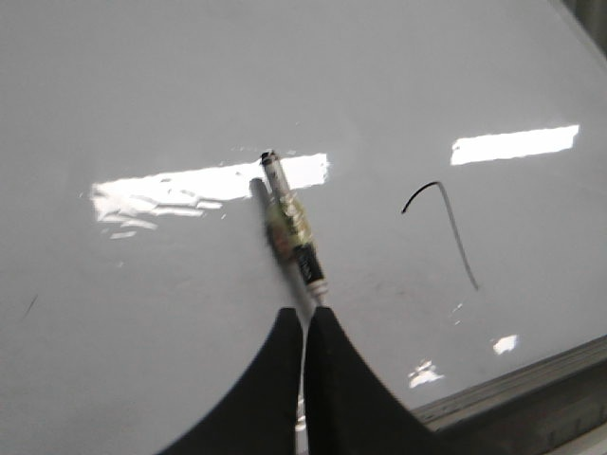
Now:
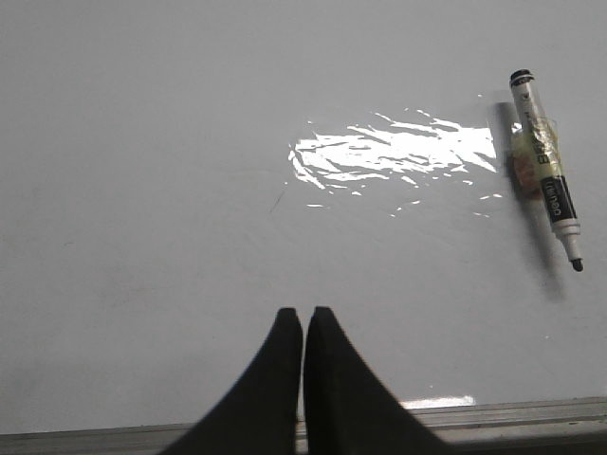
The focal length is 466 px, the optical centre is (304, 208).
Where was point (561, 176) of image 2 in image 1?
[309, 243]
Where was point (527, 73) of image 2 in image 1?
[273, 154]
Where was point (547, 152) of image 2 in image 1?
[296, 223]
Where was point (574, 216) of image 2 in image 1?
[321, 277]
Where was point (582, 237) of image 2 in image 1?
[333, 290]
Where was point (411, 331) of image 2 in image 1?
[189, 416]
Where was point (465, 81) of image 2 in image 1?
[225, 158]
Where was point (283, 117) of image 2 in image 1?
[32, 208]
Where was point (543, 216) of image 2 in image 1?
[301, 277]
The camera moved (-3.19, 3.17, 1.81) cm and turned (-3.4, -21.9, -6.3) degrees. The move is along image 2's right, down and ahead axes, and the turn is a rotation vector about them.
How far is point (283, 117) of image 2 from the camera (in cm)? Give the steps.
Same point in image 1: (32, 208)
Lens distortion: small
With the camera's turn undone = (32, 208) rotated by (3.4, 21.9, 6.3) degrees = (237, 165)
Disparity in y = 165 - 117 = 48 px
Pixels from centre = 165 - 208 = -43 px
Depth = (focal length × move down - pixels from centre × move ahead) / disparity = (466 × 3.17 - (-43) × 1.81) / 48 = (1477.22 - (-77.83)) / 48 = 1555.05 / 48 = 32.4 cm
